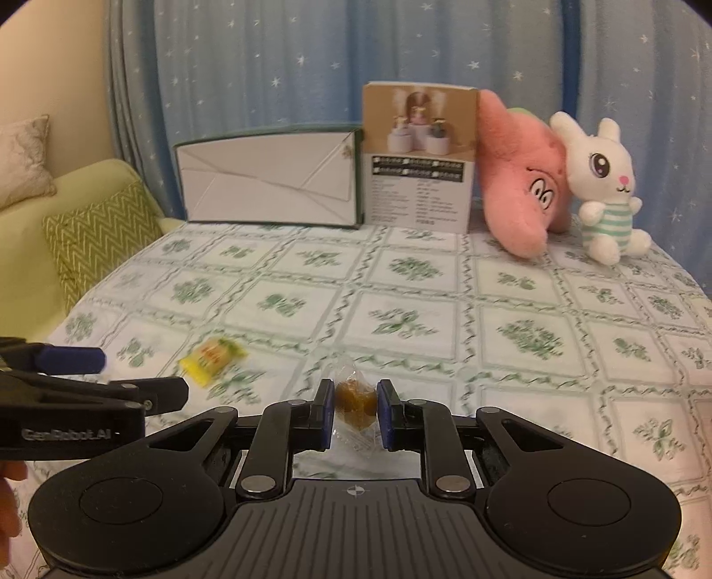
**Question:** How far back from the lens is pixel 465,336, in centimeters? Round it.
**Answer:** About 24 centimetres.

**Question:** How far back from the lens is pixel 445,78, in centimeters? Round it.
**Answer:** About 54 centimetres.

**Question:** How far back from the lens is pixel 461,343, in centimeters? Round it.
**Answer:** About 24 centimetres.

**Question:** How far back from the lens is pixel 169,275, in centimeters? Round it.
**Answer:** About 33 centimetres.

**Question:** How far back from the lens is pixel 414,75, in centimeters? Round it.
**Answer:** About 56 centimetres.

